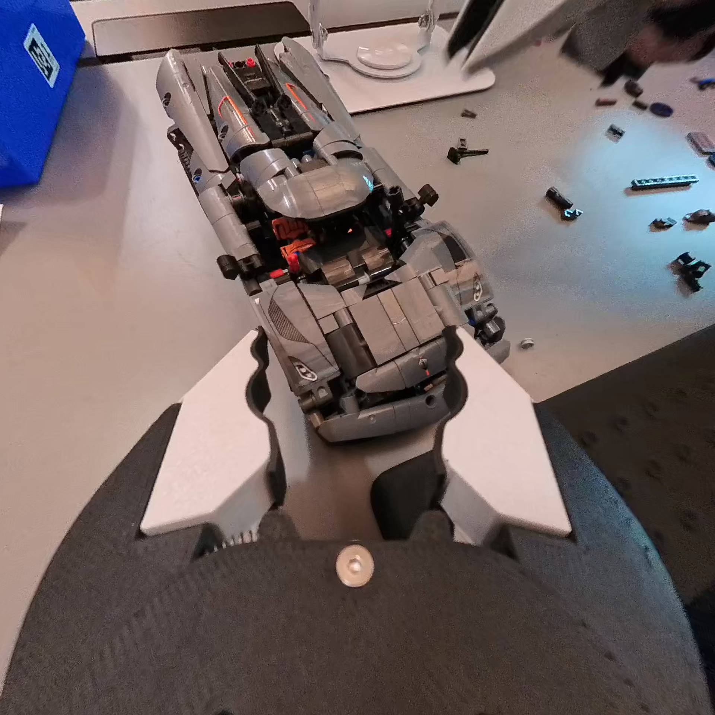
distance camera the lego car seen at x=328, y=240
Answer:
16.2 centimeters
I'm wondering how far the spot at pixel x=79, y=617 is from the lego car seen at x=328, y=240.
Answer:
15.7 centimeters
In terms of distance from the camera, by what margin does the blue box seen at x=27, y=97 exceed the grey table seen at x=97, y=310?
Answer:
4.6 centimeters
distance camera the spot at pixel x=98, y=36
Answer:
35.5 centimeters
